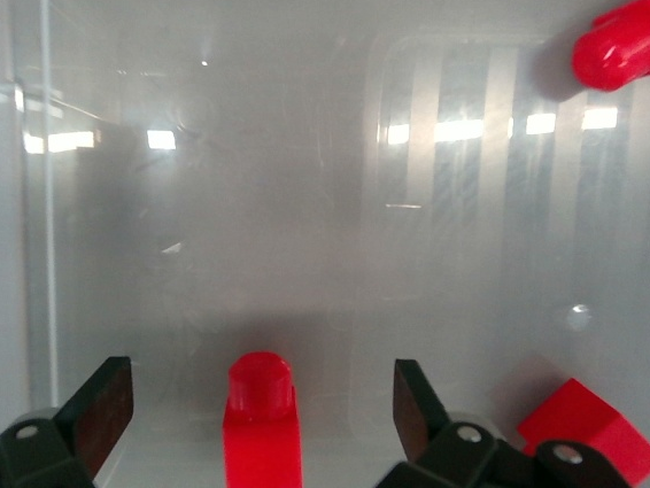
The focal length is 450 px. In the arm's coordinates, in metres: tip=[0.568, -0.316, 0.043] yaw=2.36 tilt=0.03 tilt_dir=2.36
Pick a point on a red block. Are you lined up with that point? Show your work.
Red block: at (262, 419)
Going straight down, the gripper lands at: (264, 359)
Gap right in the image: about -0.001 m
Gap up in the image: about -0.021 m
Image right, in the arm's axes = (cos(yaw), sin(yaw)) = (cos(2.36), sin(2.36)) = (-0.710, 0.704)
Image up, in the arm's axes = (-sin(yaw), cos(yaw)) = (-0.704, -0.710)
Move = gap right * image right + gap up * image up = -0.001 * (-0.710, 0.704) + (-0.021) * (-0.704, -0.710) = (0.015, 0.014) m
Target = tip + move = (0.568, -0.316) + (0.015, 0.014) = (0.583, -0.302) m
Distance to move = sqrt(0.015^2 + 0.014^2) = 0.021 m
Lined up (within 0.02 m)? 0.021 >= 0.02, so no
